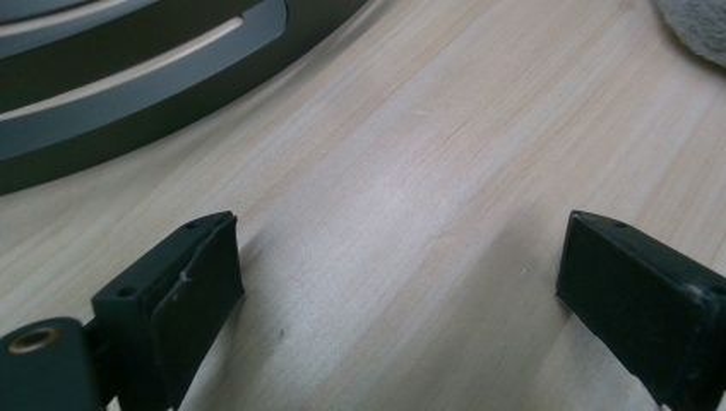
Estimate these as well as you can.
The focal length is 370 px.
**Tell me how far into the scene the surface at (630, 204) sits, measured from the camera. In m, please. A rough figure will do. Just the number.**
0.11

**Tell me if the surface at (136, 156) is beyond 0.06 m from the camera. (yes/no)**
yes

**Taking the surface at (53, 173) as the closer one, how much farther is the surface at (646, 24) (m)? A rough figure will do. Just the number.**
0.03

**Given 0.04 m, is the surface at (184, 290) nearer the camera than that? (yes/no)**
no

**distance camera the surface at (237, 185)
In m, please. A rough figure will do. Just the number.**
0.11

